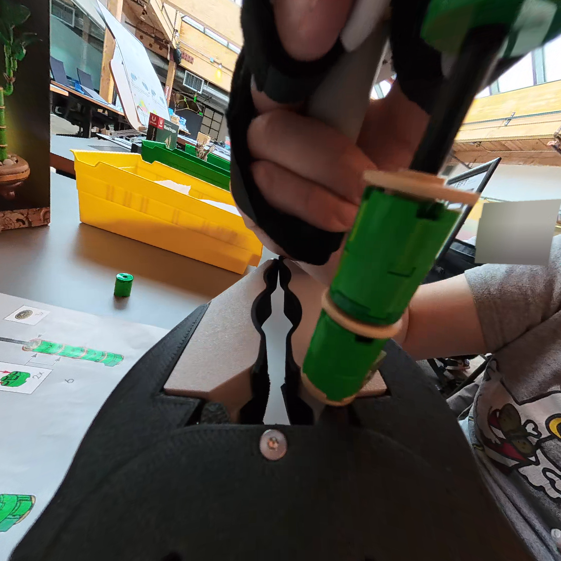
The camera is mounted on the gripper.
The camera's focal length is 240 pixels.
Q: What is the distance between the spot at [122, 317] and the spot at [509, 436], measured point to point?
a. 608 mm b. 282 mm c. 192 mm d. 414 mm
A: d.
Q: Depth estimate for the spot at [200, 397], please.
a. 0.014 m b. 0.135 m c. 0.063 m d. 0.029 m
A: c.
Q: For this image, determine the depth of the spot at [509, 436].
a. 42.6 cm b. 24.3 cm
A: b.
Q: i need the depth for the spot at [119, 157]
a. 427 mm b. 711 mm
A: a.
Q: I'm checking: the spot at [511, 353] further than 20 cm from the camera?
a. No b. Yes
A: b.
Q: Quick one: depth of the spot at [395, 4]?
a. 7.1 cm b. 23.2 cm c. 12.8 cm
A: a.
